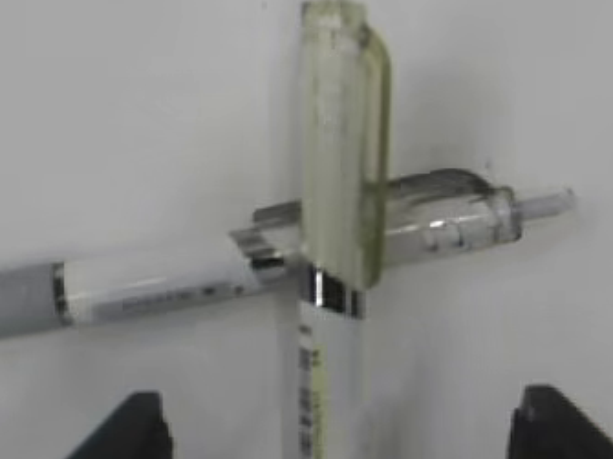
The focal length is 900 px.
The grey-and-white pen located at (33,298) is on the left or the right of the end effector?
Answer:
With the gripper as reference, the grey-and-white pen located at (33,298) sits to the left.
Measure how far the pale yellow-green pen located at (343,117) is from the gripper's fingertips. Use mm.
Answer:
The distance separating the pale yellow-green pen located at (343,117) from the fingertips is 51 millimeters.
How much farther forward along the approach axis is the grey-and-white pen located at (33,298) than the fingertips (mm)?
Answer:
Along the tool axis, the grey-and-white pen located at (33,298) sits beyond the tool tip by 41 millimeters.
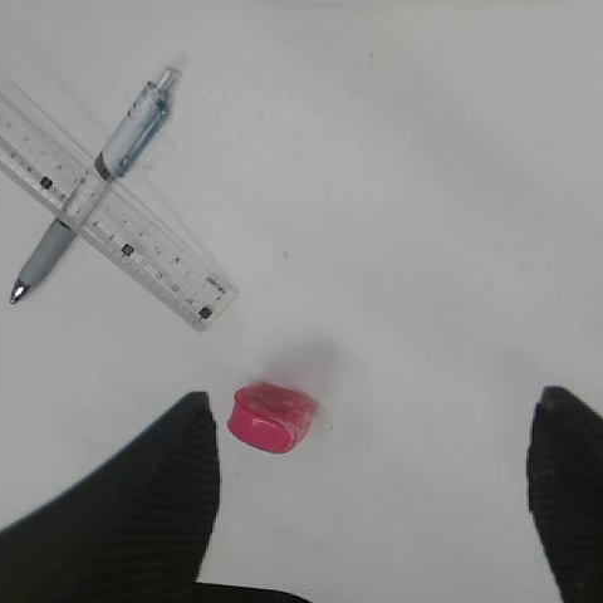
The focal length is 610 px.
The pink sharpener located at (270,418) is on the left or the right of the end effector?
Answer:
With the gripper as reference, the pink sharpener located at (270,418) sits to the left.
Measure how far the pen located at (131,133) is from the gripper's fingertips. Use mm.
Answer:
The distance separating the pen located at (131,133) from the fingertips is 240 millimeters.
How much farther forward along the approach axis is the pink sharpener located at (270,418) than the fingertips (mm)?
Answer:
Along the tool axis, the pink sharpener located at (270,418) sits beyond the tool tip by 144 millimeters.
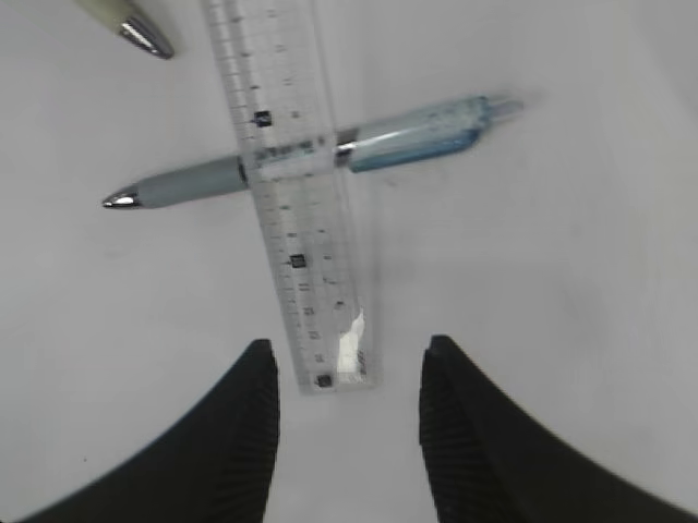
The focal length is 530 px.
The ruler located at (292,196) is on the left or the right of the end effector?
Answer:
With the gripper as reference, the ruler located at (292,196) sits to the left.
How much farther forward along the approach axis is the ruler located at (292,196) than the fingertips (mm)?
Answer:
Along the tool axis, the ruler located at (292,196) sits beyond the tool tip by 79 millimeters.
